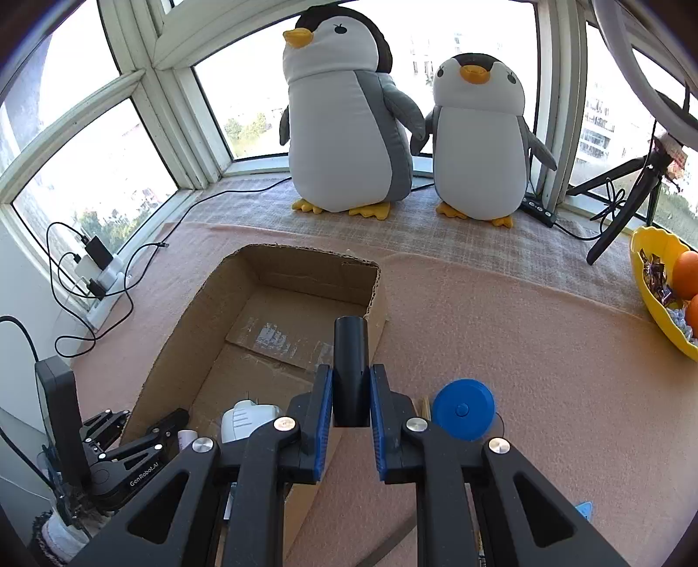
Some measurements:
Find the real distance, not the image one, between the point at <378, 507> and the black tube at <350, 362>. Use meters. Approximately 0.136 meters
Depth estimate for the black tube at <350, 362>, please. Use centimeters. Approximately 11.5 centimeters
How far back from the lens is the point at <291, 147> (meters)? Approximately 0.321 meters
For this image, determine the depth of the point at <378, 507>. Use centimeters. Approximately 15.8 centimeters
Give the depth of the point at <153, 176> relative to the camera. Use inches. Approximately 18.3 inches
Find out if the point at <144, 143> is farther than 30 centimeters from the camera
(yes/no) Yes
